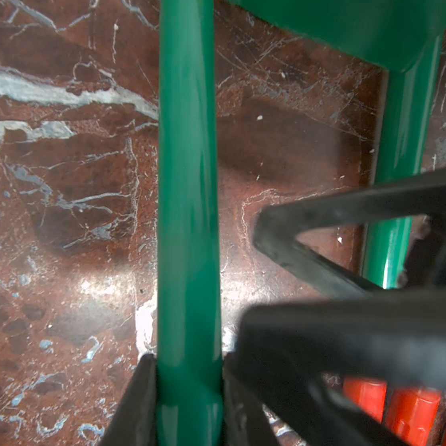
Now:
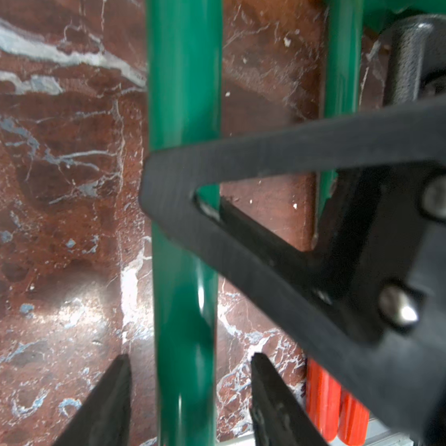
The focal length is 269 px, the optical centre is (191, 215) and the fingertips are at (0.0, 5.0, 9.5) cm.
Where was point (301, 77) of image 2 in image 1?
[359, 86]
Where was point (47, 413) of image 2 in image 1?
[67, 434]
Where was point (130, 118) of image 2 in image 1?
[145, 156]
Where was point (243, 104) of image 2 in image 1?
[278, 128]
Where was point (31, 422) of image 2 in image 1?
[53, 441]
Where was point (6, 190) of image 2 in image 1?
[23, 237]
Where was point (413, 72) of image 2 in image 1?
out of view
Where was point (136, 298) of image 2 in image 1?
[151, 337]
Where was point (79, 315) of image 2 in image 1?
[95, 351]
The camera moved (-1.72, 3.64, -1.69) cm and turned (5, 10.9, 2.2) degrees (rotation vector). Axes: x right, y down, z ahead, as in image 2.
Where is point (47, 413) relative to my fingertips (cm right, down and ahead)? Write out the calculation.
Match in image 1: (67, 434)
Lens distortion: small
Corrected for the turn = (67, 434) rotated by (-5, -10.9, -2.2) degrees = (-6, 514)
Shift in y = 514 - 413 = 101 px
Pixels from centre = 514 - 215 = 299 px
Depth = (focal length * move down - pixels from centre * move ahead) / shift = (269 * 3.64 - 299 * (-1.69)) / 101 = (979.16 - (-505.31)) / 101 = 1484.47 / 101 = 14.7 cm
Right of the camera ~ -7.9 cm
Down from the camera ~ 10.1 cm
From the fingertips = (right, down, depth) - fingertips = (-7.9, 10.1, 14.7) - (0.0, 5.0, 9.5) = (-7.9, 5.1, 5.2) cm
Would the fingertips close on that exact spot? no
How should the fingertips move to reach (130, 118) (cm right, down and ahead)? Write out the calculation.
Match in image 1: (145, 156)
Lens distortion: small
Corrected for the turn = (145, 156) rotated by (-5, -10.9, -2.2) degrees = (89, 181)
Shift in y = 181 - 118 = 63 px
Pixels from centre = 181 - 215 = -34 px
Depth = (focal length * move down - pixels from centre * move ahead) / shift = (269 * 3.64 - (-34) * (-1.69)) / 63 = (979.16 - 57.46) / 63 = 921.7 / 63 = 14.6 cm
Right of the camera ~ -3.3 cm
Down from the camera ~ -4.9 cm
From the fingertips = (right, down, depth) - fingertips = (-3.3, -4.9, 14.6) - (0.0, 5.0, 9.5) = (-3.3, -9.9, 5.1) cm
Would the fingertips close on that exact spot? no
